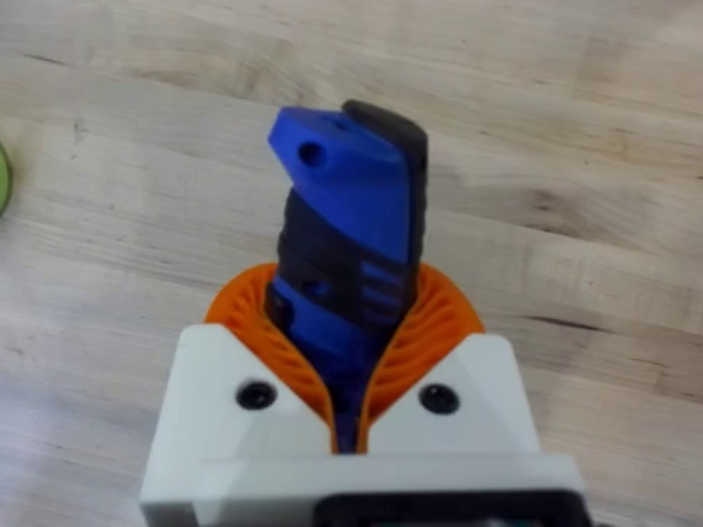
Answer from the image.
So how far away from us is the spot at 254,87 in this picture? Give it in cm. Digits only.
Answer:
36.8
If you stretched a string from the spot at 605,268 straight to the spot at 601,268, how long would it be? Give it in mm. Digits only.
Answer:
3
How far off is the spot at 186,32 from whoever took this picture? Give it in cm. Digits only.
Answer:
36.8
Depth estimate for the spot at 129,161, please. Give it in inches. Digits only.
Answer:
14.7
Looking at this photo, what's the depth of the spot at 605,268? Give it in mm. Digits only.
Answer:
365
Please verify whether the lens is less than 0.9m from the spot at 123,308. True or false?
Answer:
true
